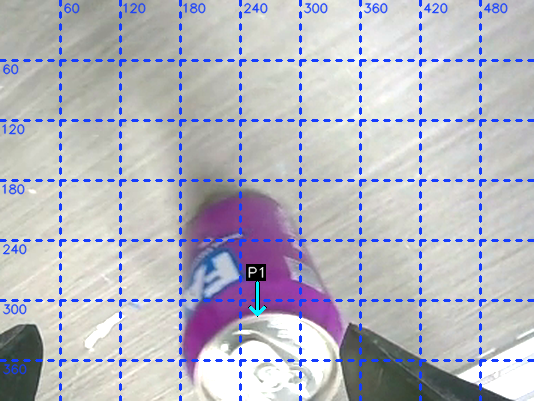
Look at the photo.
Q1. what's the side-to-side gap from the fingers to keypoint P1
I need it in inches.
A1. Roughly 0.9 inches right for keypoint P1.

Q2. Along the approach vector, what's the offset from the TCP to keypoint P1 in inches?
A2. 1.2 inches ahead.

